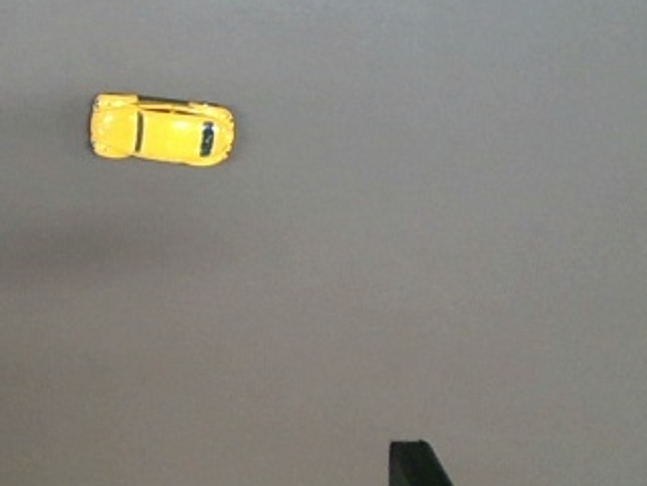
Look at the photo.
Operator: Relative to the TCP, is the car @ (154, 128) off to the right?
Robot: No.
Operator: How far into the scene is the car @ (154, 128), counting from the camera? Use a full sentence.
Robot: In camera coordinates, the car @ (154, 128) has a depth of 572 mm.
Operator: According to the camera on the gripper, do we move up or down to point at the car @ (154, 128)? Use a full sentence.
Robot: As shown by the wrist cam, the gripper reaches the car @ (154, 128) in aim by moving up.
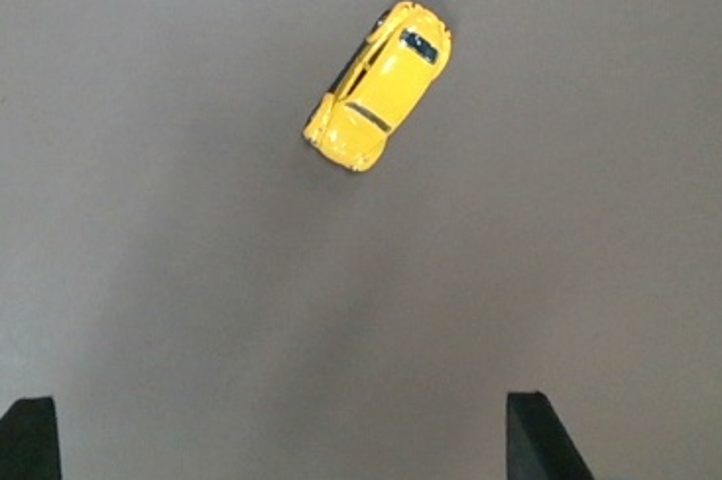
Operator: Relative to the TCP, is the car @ (398, 61) off to the right?
Robot: Yes.
Operator: How far into the scene is the car @ (398, 61), counting from the camera? Use a full sentence.
Robot: In camera coordinates, the car @ (398, 61) has a depth of 442 mm.
Operator: According to the camera on the gripper, do we move up or down to point at the car @ (398, 61)? Use a full sentence.
Robot: As shown by the wrist cam, the gripper reaches the car @ (398, 61) in aim by moving up.
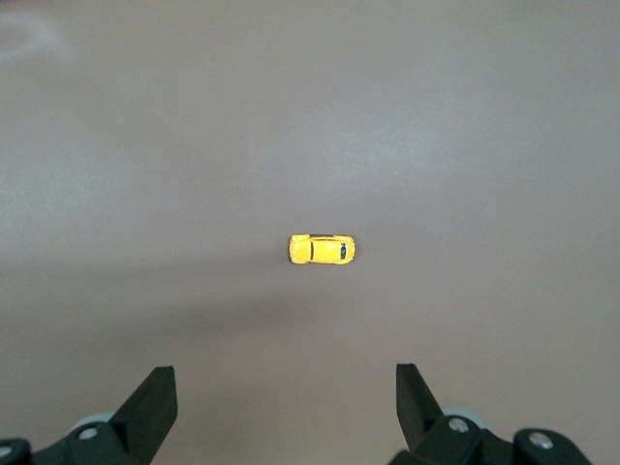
Operator: Relative to the TCP, is the car @ (327, 249) off to the right?
Robot: Yes.
Operator: How far into the scene is the car @ (327, 249), counting from the camera? Use a full sentence.
Robot: In camera coordinates, the car @ (327, 249) has a depth of 600 mm.
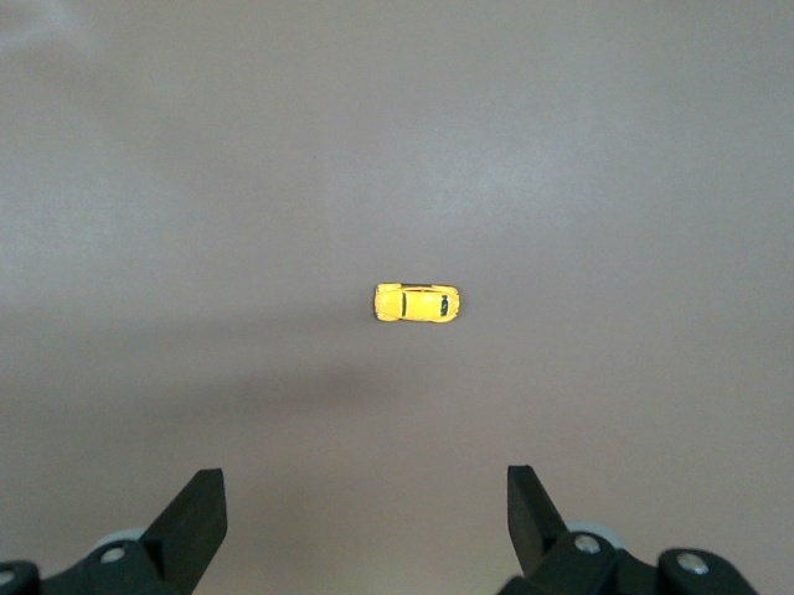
Operator: Relative to the TCP, is the car @ (414, 303) off to the right?
Robot: Yes.
Operator: How far into the scene is the car @ (414, 303), counting from the camera? Use a full sentence.
Robot: In camera coordinates, the car @ (414, 303) has a depth of 596 mm.
